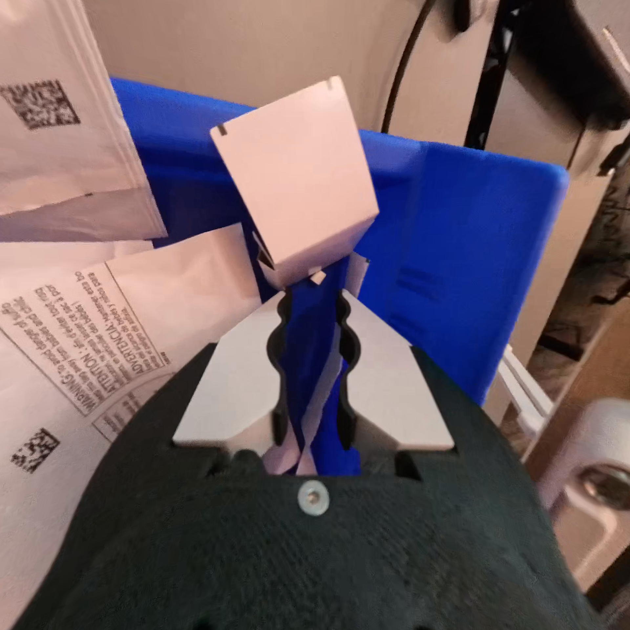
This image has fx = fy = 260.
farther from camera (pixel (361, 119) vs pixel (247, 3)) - pixel (361, 119)
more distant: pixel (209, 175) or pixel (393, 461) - pixel (209, 175)
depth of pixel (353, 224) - 10cm
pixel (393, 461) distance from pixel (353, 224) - 8cm
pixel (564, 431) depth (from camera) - 8cm
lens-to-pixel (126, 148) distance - 8cm
